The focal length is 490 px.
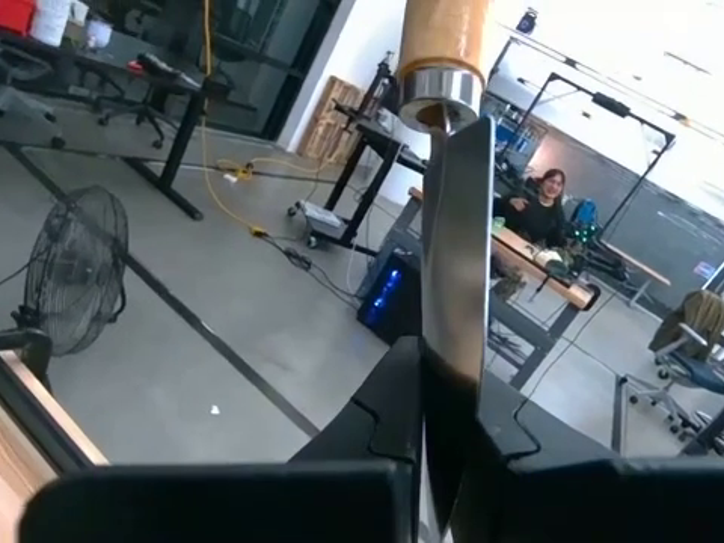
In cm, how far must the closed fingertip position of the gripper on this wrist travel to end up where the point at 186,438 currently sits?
177.8

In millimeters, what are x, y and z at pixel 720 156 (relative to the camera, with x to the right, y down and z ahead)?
(3286, -1059, 4303)

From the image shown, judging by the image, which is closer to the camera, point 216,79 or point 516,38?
point 216,79

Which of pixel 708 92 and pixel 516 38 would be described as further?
pixel 516 38

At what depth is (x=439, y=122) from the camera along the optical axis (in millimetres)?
91

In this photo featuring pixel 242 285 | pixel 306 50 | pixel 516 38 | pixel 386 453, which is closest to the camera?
pixel 386 453

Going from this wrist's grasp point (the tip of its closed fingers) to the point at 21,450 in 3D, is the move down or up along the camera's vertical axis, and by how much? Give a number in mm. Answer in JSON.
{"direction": "down", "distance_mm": 153}

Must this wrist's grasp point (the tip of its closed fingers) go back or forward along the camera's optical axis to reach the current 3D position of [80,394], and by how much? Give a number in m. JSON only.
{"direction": "forward", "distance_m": 1.525}

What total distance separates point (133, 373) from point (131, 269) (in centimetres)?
73.1

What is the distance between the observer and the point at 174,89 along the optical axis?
8.725 ft

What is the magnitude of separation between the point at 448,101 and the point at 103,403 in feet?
6.057

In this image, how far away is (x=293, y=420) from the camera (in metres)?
2.028

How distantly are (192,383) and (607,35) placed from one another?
480.2 centimetres

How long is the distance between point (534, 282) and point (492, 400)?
3049 millimetres

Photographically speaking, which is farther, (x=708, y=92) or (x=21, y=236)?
(x=708, y=92)

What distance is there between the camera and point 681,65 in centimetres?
432.8

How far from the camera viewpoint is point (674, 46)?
4.317 meters

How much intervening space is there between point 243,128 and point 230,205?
1998 millimetres

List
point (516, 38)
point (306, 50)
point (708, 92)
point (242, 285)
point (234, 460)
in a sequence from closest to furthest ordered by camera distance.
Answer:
point (234, 460)
point (242, 285)
point (708, 92)
point (516, 38)
point (306, 50)

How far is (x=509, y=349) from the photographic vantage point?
10.488 feet

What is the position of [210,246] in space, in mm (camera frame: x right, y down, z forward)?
(-911, -150, 2988)

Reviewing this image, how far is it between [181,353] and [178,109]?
2.972 meters

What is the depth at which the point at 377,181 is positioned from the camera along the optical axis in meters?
3.606

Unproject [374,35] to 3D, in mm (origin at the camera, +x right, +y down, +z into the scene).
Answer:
(143, -2585, 5333)

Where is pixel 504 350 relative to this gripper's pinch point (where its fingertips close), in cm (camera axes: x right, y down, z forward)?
(92.5, 50.3, 307.0)

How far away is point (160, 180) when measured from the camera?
3.326 metres

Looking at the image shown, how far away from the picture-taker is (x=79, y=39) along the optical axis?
2.182m
